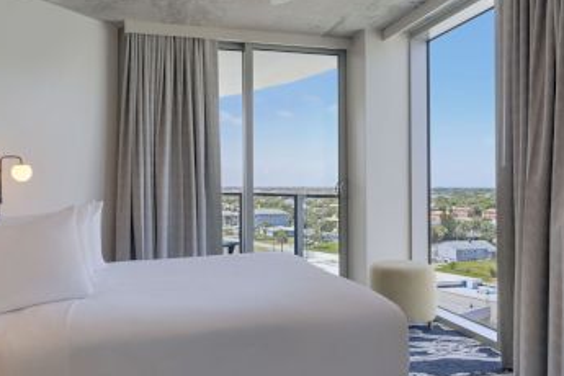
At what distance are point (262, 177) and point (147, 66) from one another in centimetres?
141

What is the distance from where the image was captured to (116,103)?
4157 mm

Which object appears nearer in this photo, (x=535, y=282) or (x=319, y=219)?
(x=535, y=282)

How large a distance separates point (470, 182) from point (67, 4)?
3.33 m

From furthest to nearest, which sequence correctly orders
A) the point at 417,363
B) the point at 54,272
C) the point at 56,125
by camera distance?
the point at 56,125 → the point at 417,363 → the point at 54,272

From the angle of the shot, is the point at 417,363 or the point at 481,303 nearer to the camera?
the point at 417,363

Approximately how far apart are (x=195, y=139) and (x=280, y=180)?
94cm

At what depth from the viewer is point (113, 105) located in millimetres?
4155

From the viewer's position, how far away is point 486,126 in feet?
11.9

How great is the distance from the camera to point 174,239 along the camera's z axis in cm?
411

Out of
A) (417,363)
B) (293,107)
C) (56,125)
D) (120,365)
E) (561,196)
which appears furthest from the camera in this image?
(293,107)

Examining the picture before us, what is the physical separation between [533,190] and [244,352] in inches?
72.8

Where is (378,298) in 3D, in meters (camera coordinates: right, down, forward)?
(0.39, 0.45, 1.99)

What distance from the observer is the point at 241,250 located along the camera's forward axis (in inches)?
176

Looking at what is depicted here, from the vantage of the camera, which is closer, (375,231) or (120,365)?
(120,365)

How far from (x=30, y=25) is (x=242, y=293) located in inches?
110

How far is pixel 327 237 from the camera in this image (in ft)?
15.7

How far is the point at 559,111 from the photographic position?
253cm

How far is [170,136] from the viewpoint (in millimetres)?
4151

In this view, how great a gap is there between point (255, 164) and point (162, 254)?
1.21 metres

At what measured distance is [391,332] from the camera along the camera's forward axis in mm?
1815

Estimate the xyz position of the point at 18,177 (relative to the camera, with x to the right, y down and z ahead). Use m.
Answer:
(-1.67, -0.06, 3.04)

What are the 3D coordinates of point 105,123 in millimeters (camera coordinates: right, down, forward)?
(-1494, -539, 4102)
